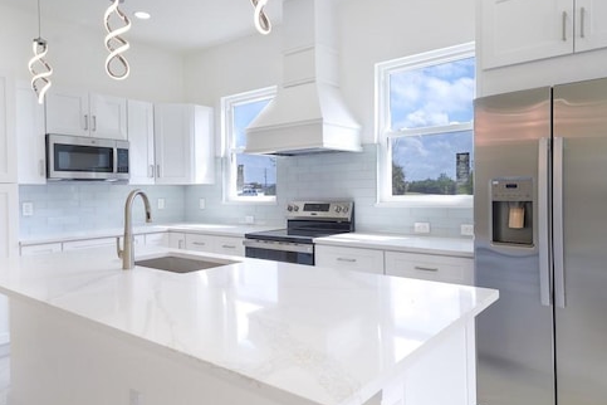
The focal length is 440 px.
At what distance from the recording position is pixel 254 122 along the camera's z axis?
3.90 m

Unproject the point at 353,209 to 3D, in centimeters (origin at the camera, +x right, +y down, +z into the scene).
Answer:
(44, 6, 384)

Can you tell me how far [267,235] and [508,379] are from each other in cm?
207

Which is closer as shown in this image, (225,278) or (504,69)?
(225,278)

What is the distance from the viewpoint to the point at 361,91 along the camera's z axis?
3.78 meters

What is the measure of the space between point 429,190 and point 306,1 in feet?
6.21

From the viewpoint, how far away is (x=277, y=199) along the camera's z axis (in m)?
4.47

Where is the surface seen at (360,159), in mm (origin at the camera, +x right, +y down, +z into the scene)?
(497, -381, 3825)

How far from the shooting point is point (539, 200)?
216cm

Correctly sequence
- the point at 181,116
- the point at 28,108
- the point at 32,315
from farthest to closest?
the point at 181,116, the point at 28,108, the point at 32,315

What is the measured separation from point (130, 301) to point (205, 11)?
327 centimetres

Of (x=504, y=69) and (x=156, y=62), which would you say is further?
(x=156, y=62)

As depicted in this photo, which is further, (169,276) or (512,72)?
(512,72)

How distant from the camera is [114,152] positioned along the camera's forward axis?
423cm

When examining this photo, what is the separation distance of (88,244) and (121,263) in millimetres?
1929

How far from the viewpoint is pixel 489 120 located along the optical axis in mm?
2377

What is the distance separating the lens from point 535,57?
7.73 ft

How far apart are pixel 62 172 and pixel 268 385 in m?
3.66

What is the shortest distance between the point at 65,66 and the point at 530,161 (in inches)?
165

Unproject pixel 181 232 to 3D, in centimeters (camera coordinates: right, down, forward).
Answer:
(-123, 30, 445)

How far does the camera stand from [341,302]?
4.83ft

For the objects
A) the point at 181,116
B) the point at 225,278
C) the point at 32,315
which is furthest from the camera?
the point at 181,116

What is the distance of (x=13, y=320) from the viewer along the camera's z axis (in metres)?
2.50
